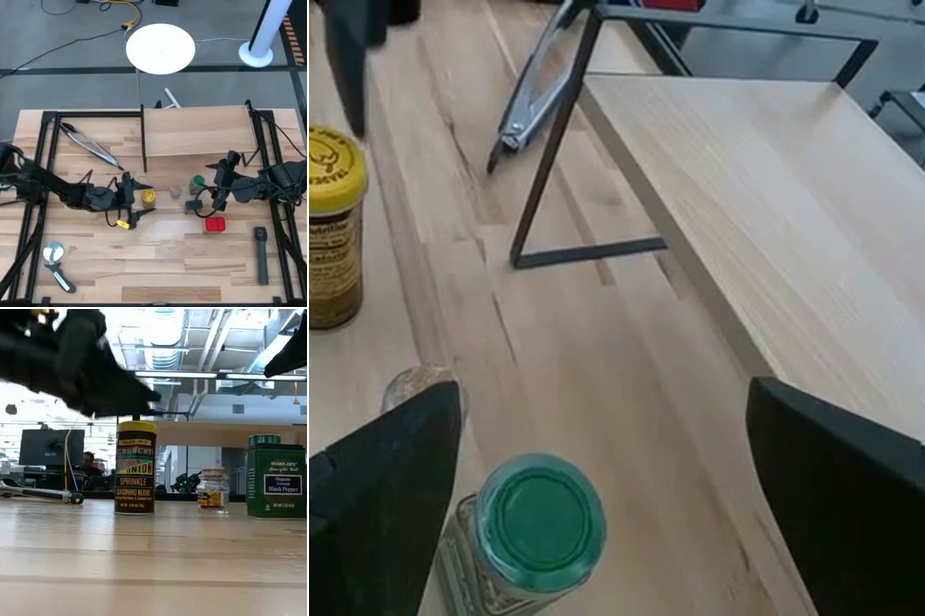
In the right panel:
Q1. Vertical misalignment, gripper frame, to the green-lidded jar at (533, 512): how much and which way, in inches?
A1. down: 2.8 inches

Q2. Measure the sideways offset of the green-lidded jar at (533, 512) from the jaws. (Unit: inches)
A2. left: 0.7 inches

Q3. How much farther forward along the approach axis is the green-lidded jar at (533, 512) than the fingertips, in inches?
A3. 2.1 inches

